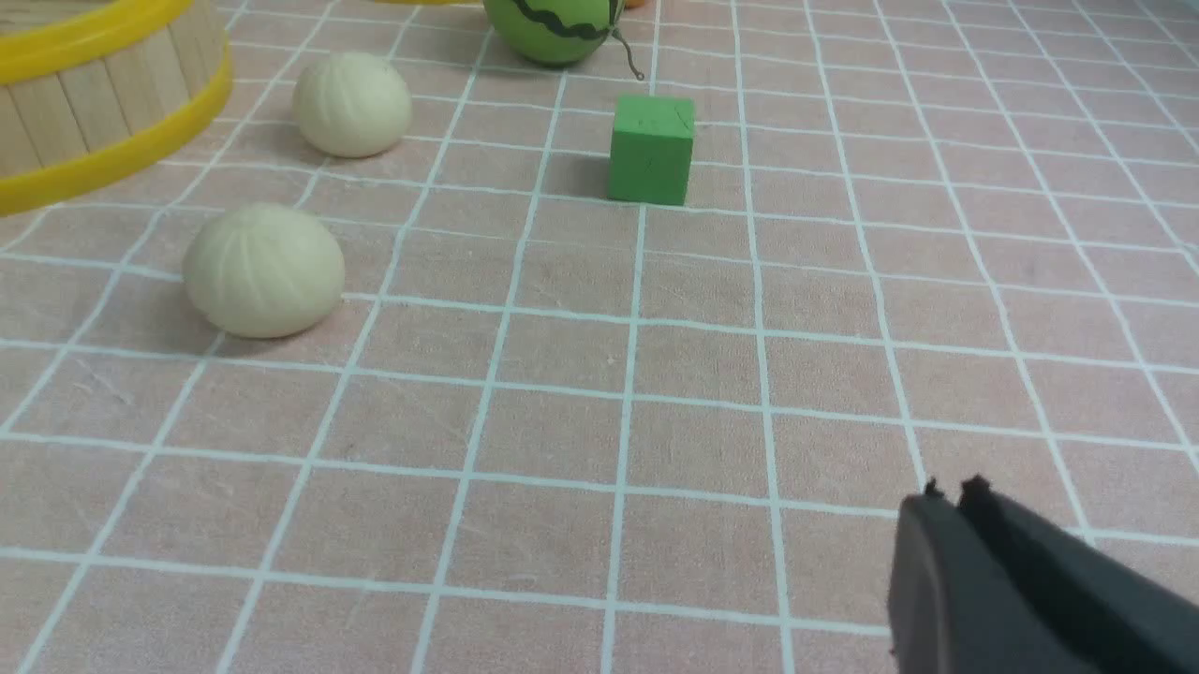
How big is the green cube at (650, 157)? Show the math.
Actual span ~ 4.8 cm
Edges: (646, 203), (656, 96)
Span in the image = sqrt((656 - 646)**2 + (203 - 96)**2) = 107 px
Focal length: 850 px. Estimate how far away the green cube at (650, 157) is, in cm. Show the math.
Distance from the camera = focal length * actual span / span in the image = 850 * 4.8 / 107 = 38.1 cm
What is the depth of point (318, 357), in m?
0.304
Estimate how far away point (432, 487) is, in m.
0.266
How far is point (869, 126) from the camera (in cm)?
44.2
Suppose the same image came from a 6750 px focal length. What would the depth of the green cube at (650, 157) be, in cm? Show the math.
Distance from the camera = focal length * actual span / span in the image = 6750 * 4.8 / 107 = 302.8 cm
